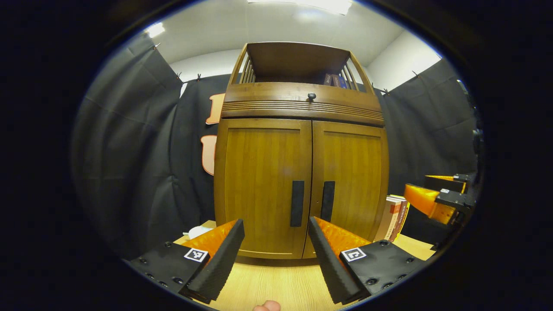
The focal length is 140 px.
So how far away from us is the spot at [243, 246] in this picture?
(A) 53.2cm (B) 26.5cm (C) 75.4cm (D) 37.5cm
D

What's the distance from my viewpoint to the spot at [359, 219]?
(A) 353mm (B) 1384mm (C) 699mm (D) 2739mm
A

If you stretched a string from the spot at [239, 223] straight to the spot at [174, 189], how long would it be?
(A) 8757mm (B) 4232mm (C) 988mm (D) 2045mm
C

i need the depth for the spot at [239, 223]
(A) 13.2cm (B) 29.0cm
A

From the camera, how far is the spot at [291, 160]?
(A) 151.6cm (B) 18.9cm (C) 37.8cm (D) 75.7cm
C

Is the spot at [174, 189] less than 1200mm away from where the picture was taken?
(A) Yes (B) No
A

